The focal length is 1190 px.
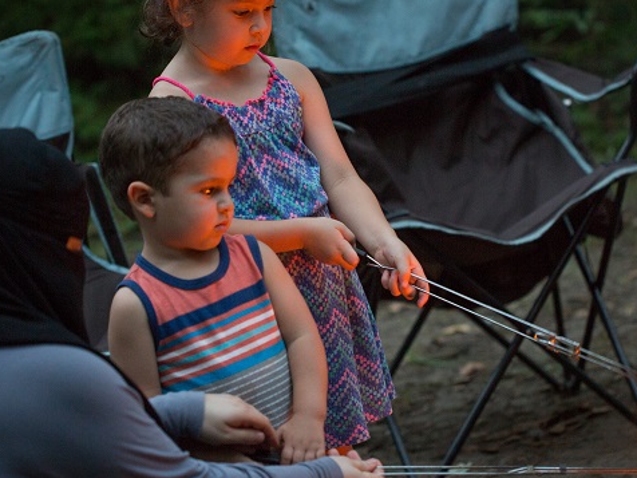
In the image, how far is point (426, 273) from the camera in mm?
3229

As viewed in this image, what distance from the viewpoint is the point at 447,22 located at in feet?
12.7

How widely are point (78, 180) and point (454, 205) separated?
2.12 m

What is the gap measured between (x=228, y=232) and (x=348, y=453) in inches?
18.9

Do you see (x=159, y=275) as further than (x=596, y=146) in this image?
No

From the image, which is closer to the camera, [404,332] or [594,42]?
[404,332]

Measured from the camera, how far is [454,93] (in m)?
3.89

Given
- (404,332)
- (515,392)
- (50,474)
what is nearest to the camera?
(50,474)

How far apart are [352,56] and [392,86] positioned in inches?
6.8

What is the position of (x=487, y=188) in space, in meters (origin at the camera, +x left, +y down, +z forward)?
(-0.53, -0.16, 3.74)

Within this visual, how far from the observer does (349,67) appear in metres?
3.80

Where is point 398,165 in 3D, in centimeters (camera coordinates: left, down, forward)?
(-25, -23, 379)

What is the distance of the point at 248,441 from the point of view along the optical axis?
1895 millimetres

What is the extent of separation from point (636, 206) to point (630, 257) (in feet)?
1.96

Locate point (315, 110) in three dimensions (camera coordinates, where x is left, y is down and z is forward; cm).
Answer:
(1, -27, 251)

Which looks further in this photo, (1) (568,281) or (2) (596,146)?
(2) (596,146)

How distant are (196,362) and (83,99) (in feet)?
15.3

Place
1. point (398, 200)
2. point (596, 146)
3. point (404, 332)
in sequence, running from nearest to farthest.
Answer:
point (398, 200) → point (404, 332) → point (596, 146)

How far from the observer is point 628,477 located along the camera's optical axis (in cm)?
309

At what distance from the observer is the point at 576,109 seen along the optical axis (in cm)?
640

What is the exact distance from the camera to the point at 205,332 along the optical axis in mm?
2033

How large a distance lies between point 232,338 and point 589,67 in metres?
4.91

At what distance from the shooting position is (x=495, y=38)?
3.86m
